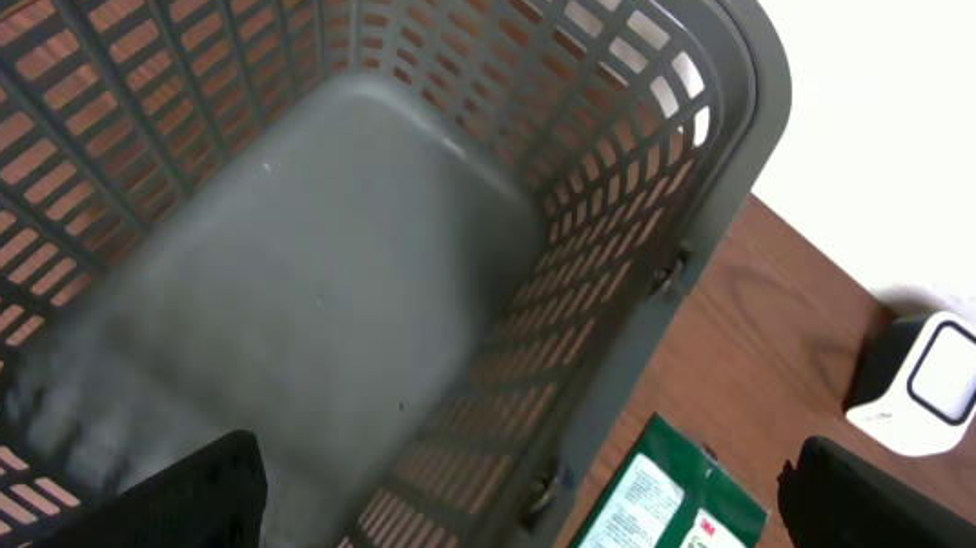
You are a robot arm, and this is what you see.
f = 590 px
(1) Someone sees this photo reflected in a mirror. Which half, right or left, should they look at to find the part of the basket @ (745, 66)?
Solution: left
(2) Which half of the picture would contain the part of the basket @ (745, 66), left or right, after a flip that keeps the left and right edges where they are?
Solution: right
